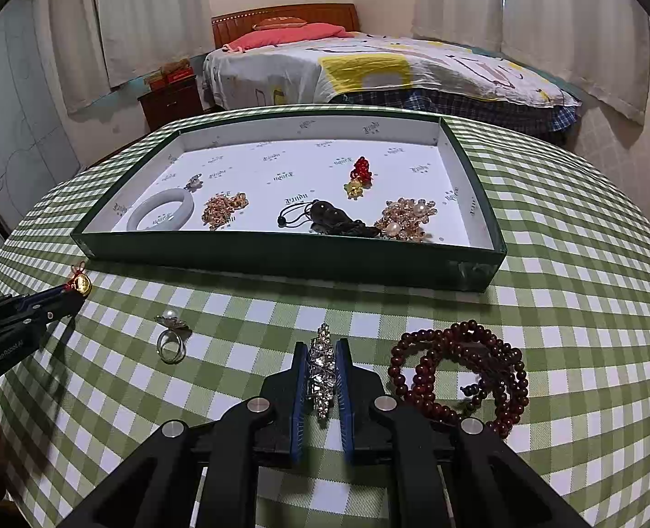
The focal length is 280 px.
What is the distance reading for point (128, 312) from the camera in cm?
15.6

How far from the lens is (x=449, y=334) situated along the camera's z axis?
0.122 m

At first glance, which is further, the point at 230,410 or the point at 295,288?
the point at 295,288

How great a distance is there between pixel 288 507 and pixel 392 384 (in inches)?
2.89

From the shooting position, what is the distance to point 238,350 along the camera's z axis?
13.6cm

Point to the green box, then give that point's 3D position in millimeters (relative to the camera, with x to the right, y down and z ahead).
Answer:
(291, 258), at (-18, -3, 152)

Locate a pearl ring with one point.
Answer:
(171, 336)

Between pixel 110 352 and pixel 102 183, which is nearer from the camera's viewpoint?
pixel 110 352

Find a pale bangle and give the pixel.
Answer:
(161, 213)

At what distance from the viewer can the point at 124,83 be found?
1450 mm

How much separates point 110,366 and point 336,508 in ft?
0.498

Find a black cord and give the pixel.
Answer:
[323,217]

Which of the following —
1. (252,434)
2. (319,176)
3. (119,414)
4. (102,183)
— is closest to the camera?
(252,434)

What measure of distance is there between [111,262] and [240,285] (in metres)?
0.139

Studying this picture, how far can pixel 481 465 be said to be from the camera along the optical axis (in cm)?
4.7

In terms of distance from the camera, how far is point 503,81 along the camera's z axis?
67.7 cm

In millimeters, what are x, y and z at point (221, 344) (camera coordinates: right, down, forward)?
(-56, 43, 139)

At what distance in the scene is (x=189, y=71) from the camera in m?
1.562

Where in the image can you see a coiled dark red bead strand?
[460, 368]

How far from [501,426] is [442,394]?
0.034 m

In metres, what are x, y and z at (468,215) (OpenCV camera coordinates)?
(0.102, -0.036, 0.180)

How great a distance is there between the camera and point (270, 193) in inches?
8.99
